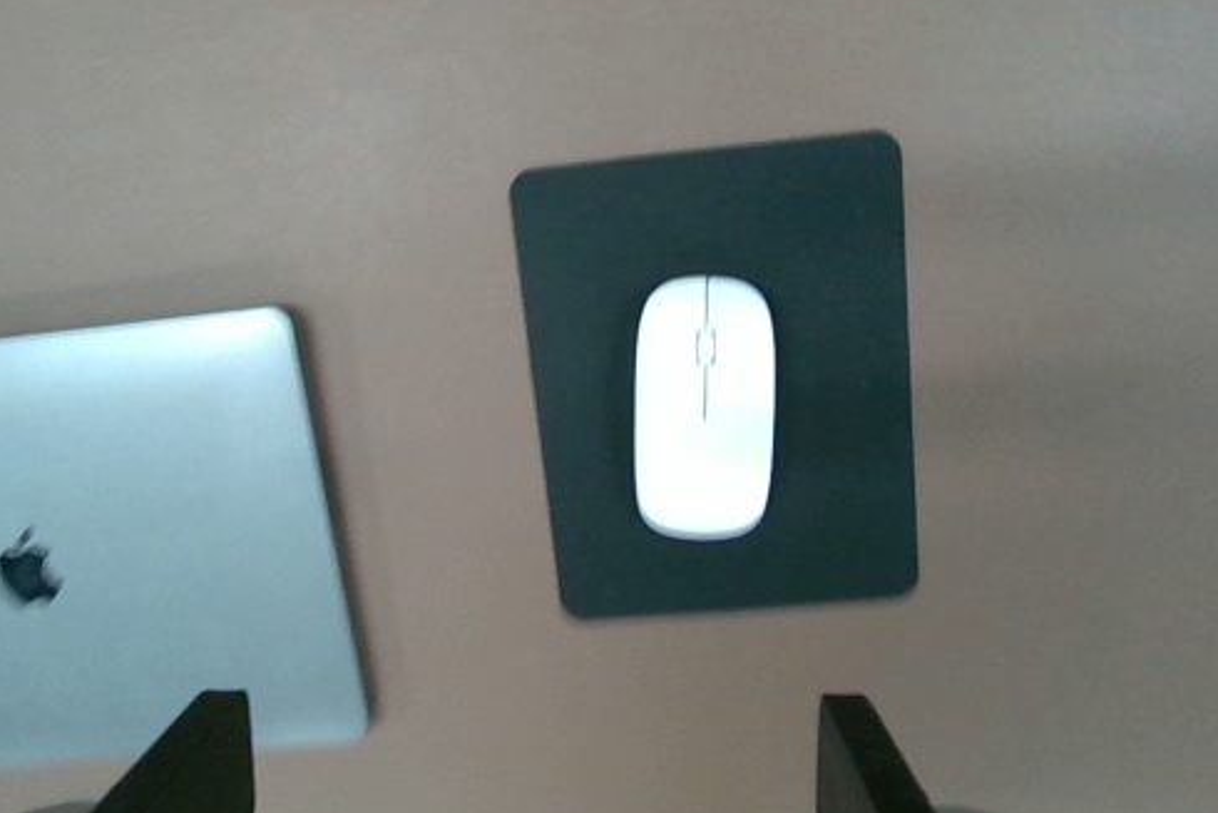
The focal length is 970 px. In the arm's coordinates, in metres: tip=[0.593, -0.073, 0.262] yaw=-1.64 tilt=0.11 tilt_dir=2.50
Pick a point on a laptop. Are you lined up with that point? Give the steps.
Laptop: pixel (41, 518)
Spot straight below the gripper: (608, 406)
Offset right in the image ~ -0.267 m
Offset up in the image ~ -0.050 m
Image right, in the arm's axes = (cos(yaw), sin(yaw)) = (cos(-1.64), sin(-1.64)) = (-0.069, -0.998)
Image up, in the arm's axes = (-sin(yaw), cos(yaw)) = (0.998, -0.069)
Move = offset right * image right + offset up * image up = -0.267 * (-0.069, -0.998) + (-0.050) * (0.998, -0.069) = (-0.031, 0.270) m
Goal = tip + move = (0.593, -0.073) + (-0.031, 0.270) = (0.562, 0.197) m
Length of the move = sqrt((-0.031)**2 + 0.270**2) = 0.272 m
Lined up (within 0.02 m)? 0.272 >= 0.02, so no
